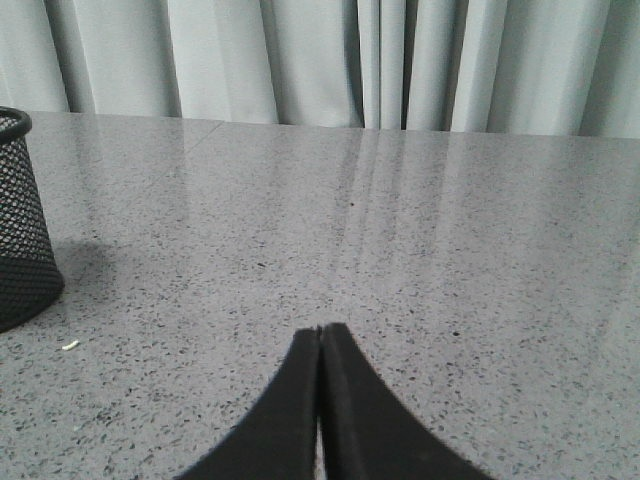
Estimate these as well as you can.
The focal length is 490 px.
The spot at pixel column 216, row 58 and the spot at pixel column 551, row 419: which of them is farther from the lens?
spot at pixel column 216, row 58
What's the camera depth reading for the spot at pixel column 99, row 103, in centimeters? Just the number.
66.0
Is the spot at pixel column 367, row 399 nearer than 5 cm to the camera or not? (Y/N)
N
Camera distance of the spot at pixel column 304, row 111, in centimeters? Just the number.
68.2
